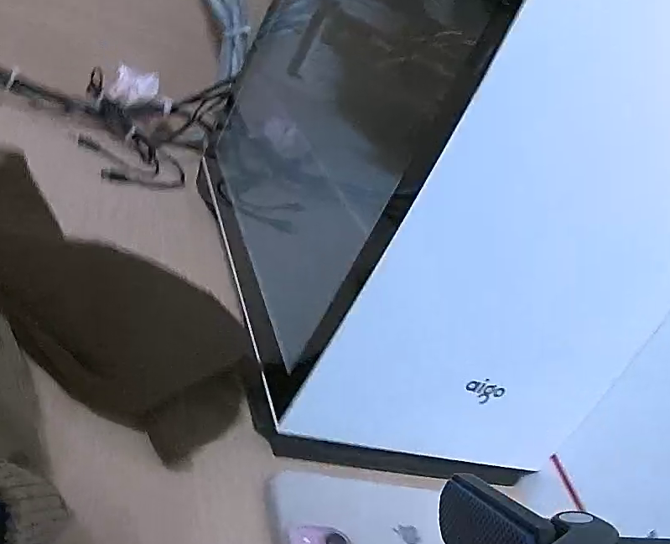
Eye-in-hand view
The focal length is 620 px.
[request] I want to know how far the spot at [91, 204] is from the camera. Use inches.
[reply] 17.5
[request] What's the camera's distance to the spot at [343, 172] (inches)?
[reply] 12.8
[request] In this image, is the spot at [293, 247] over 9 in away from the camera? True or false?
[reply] true
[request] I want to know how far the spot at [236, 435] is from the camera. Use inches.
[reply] 12.0
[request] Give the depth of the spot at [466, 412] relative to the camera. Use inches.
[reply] 12.8
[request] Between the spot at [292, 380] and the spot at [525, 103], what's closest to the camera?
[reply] spot at [525, 103]
